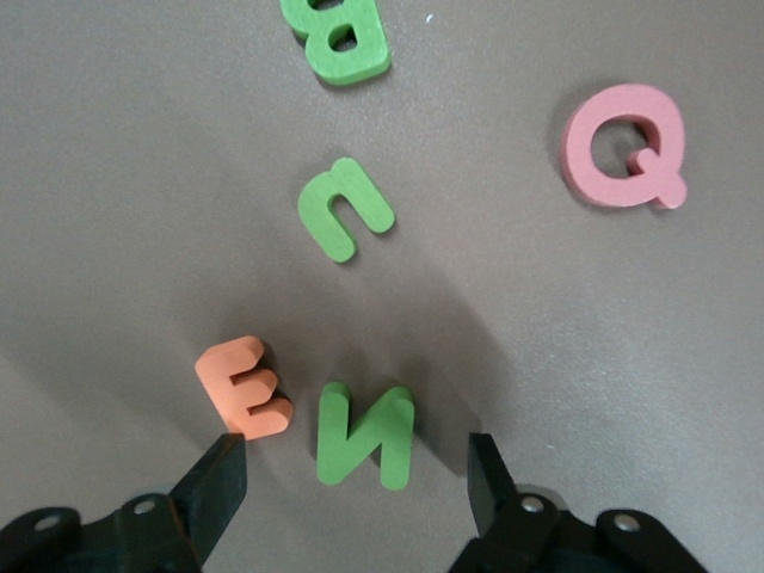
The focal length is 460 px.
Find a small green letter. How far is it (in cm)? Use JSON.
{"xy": [386, 426], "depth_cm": 14.3}
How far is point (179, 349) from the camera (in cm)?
15.0
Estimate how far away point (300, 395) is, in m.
0.151
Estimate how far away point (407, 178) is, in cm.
13.7
